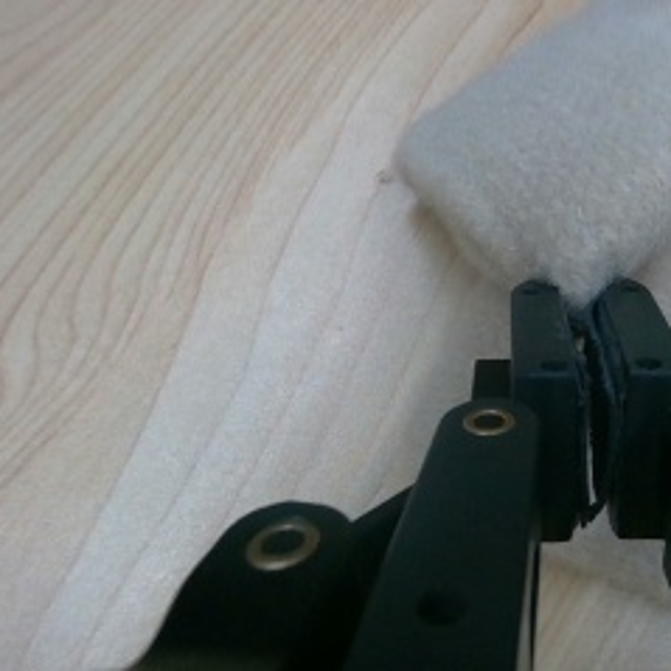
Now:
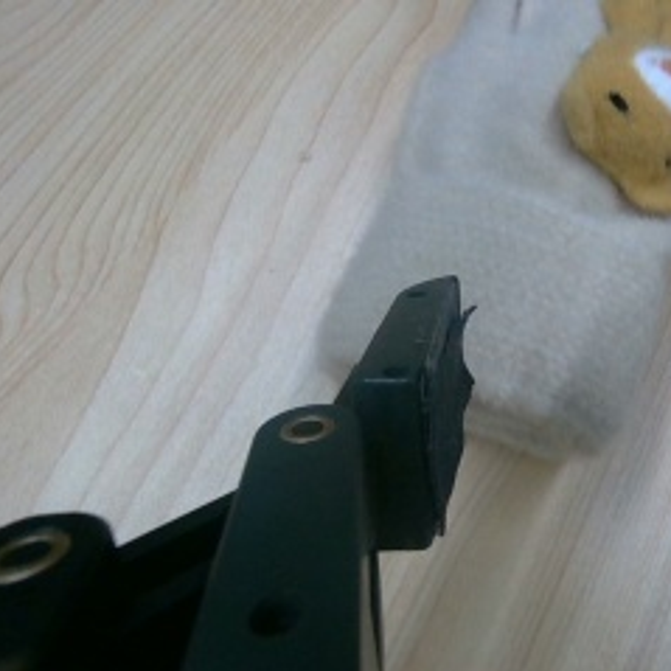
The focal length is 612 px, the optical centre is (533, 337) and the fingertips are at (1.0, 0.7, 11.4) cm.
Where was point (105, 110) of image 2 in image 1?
[142, 111]
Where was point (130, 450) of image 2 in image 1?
[158, 567]
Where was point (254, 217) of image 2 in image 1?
[319, 255]
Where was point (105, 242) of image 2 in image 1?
[135, 283]
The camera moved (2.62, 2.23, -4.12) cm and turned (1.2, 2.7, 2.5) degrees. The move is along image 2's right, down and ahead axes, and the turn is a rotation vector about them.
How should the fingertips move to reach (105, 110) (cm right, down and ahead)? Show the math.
Match in image 1: (142, 111)
Lens distortion: small
With the camera's turn undone = (142, 111) rotated by (-1.2, -2.7, -2.5) degrees = (94, 137)
Disparity in y = 137 - 110 = 27 px
Pixels from centre = 137 - 337 = -200 px
Depth = (focal length × move down - pixels from centre × move ahead) / disparity = (612 × 2.23 - (-200) × (-4.12)) / 27 = (1364.76 - 824) / 27 = 540.76 / 27 = 20.0 cm
Right of the camera ≈ -14.2 cm
Down from the camera ≈ -7.5 cm
Offset = (right, down, depth) - fingertips = (-14.2, -7.5, 20.0) - (1.0, 0.7, 11.4) = (-15.2, -8.2, 8.6) cm
Would closing now pinch that exact spot? no
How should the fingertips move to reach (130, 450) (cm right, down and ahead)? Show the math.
Match in image 1: (158, 567)
Lens distortion: small
With the camera's turn undone = (158, 567) rotated by (-1.2, -2.7, -2.5) degrees = (125, 607)
Disparity in y = 607 - 450 = 157 px
Pixels from centre = 607 - 337 = 270 px
Depth = (focal length × move down - pixels from centre × move ahead) / disparity = (612 × 2.23 - 270 × (-4.12)) / 157 = (1364.76 - (-1112.4)) / 157 = 2477.16 / 157 = 15.8 cm
Right of the camera ≈ -10.6 cm
Down from the camera ≈ 2.9 cm
Offset = (right, down, depth) - fingertips = (-10.6, 2.9, 15.8) - (1.0, 0.7, 11.4) = (-11.6, 2.2, 4.4) cm
Would closing now pinch that exact spot? no
